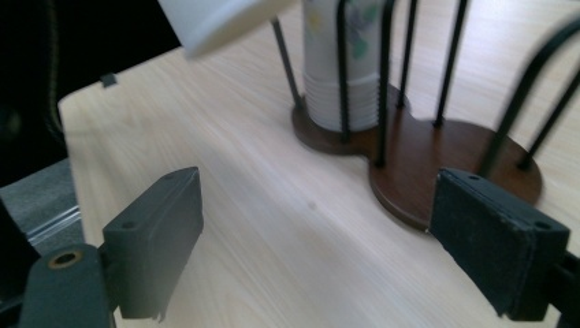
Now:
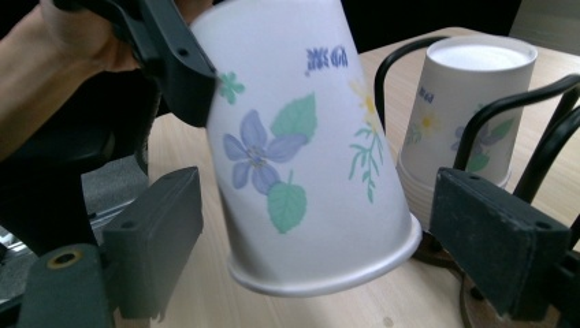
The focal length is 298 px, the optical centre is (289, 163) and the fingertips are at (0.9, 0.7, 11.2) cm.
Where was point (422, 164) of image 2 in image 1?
[317, 63]
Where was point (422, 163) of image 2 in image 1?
[317, 61]
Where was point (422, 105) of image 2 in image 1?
[306, 7]
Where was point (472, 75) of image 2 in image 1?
out of view
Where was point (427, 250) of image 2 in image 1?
[338, 144]
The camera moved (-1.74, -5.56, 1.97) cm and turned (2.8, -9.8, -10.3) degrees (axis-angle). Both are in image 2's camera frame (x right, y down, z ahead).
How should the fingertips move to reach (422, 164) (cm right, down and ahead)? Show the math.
Match in image 1: (317, 63)
Lens distortion: small
Without the rotation = (317, 63) rotated by (-2.8, 9.8, 10.3) degrees = (385, 87)
Shift in y = 87 - 164 = -77 px
Pixels from centre = 87 - 163 = -76 px
Depth = (focal length * move down - pixels from centre * move ahead) / shift = (298 * (-5.56) - (-76) * 1.97) / (-77) = (-1656.88 - (-149.72)) / (-77) = -1507.16 / (-77) = 19.6 cm
Right of the camera = (x - centre x) * depth / focal length = (422 - 289) * 19.6 / 298 = 8.7 cm
Down from the camera = (y - centre y) * depth / focal length = (164 - 163) * 19.6 / 298 = 0.1 cm
Offset = (right, down, depth) - fingertips = (8.7, 0.1, 19.6) - (0.9, 0.7, 11.2) = (7.8, -0.6, 8.4) cm
Between the fingers? no
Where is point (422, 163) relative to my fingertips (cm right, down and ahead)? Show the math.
Match in image 1: (317, 61)
Lens distortion: small
Without the rotation = (317, 61) rotated by (-2.8, 9.8, 10.3) degrees = (386, 85)
Shift in y = 85 - 163 = -78 px
Pixels from centre = 85 - 163 = -78 px
Depth = (focal length * move down - pixels from centre * move ahead) / shift = (298 * (-5.56) - (-78) * 1.97) / (-78) = (-1656.88 - (-153.66)) / (-78) = -1503.22 / (-78) = 19.3 cm
Right of the camera = (x - centre x) * depth / focal length = (422 - 289) * 19.3 / 298 = 8.6 cm
Down from the camera = (y - centre y) * depth / focal length = (163 - 163) * 19.3 / 298 = 0.0 cm
Offset = (right, down, depth) - fingertips = (8.6, 0.0, 19.3) - (0.9, 0.7, 11.2) = (7.7, -0.7, 8.1) cm
Between the fingers? no
